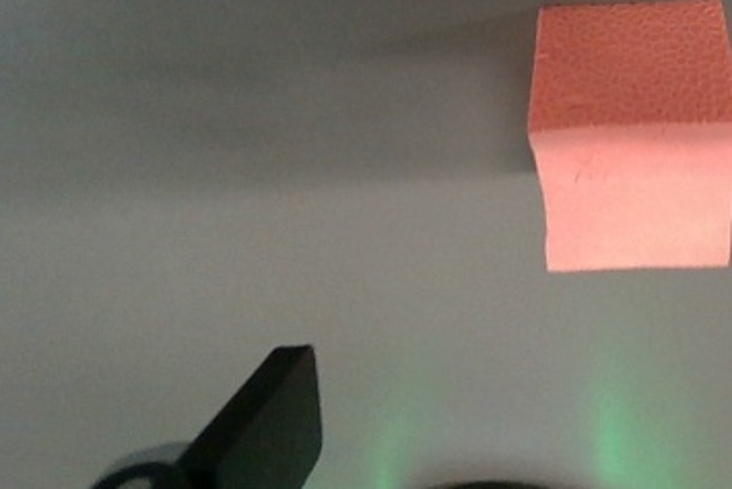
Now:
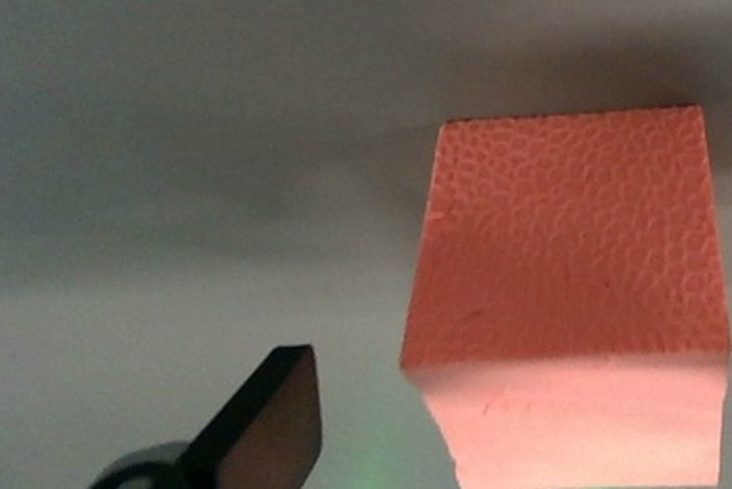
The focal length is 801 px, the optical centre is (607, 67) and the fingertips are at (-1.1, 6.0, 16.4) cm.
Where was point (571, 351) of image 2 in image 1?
[640, 124]
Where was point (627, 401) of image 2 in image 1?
[674, 168]
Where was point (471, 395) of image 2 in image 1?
[569, 161]
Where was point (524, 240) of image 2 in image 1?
[603, 69]
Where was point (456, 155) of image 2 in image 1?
[552, 24]
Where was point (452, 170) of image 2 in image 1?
[551, 32]
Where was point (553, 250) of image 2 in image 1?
[623, 74]
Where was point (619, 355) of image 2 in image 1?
[671, 126]
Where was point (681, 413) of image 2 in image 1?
[707, 187]
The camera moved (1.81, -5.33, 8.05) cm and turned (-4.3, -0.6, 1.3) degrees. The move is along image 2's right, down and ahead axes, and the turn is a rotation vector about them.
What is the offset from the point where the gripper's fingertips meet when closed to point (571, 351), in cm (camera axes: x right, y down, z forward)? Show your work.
Same point in image 1: (640, 124)
Lens distortion: small
Corrected for the turn = (640, 124) rotated by (4.3, 0.6, -1.3) degrees = (649, 63)
Parallax in y = 63 - 351 = -288 px
Pixels from centre = 63 - 67 = -4 px
Depth = (focal length * move down - pixels from centre * move ahead) / parallax = (801 * (-5.33) - (-4) * 8.05) / (-288) = (-4269.33 - (-32.2)) / (-288) = -4237.13 / (-288) = 14.7 cm
Right of the camera = (x - centre x) * depth / focal length = (571 - 607) * 14.7 / 801 = -0.7 cm
Down from the camera = (y - centre y) * depth / focal length = (351 - 67) * 14.7 / 801 = 5.2 cm
From the fingertips = (right, down, depth) - fingertips = (-0.7, 5.2, 14.7) - (-1.1, 6.0, 16.4) = (0.4, -0.8, -1.7) cm
Between the fingers? yes
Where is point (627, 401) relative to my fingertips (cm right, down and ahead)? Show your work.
Same point in image 1: (674, 168)
Lens distortion: small
Corrected for the turn = (674, 168) rotated by (4.3, 0.6, -1.3) degrees = (684, 106)
Parallax in y = 106 - 401 = -295 px
Pixels from centre = 106 - 67 = 39 px
Depth = (focal length * move down - pixels from centre * move ahead) / parallax = (801 * (-5.33) - 39 * 8.05) / (-295) = (-4269.33 - 313.95) / (-295) = -4583.28 / (-295) = 15.5 cm
Right of the camera = (x - centre x) * depth / focal length = (627 - 607) * 15.5 / 801 = 0.4 cm
Down from the camera = (y - centre y) * depth / focal length = (401 - 67) * 15.5 / 801 = 6.5 cm
From the fingertips = (right, down, depth) - fingertips = (0.4, 6.5, 15.5) - (-1.1, 6.0, 16.4) = (1.5, 0.5, -0.9) cm
Between the fingers? yes
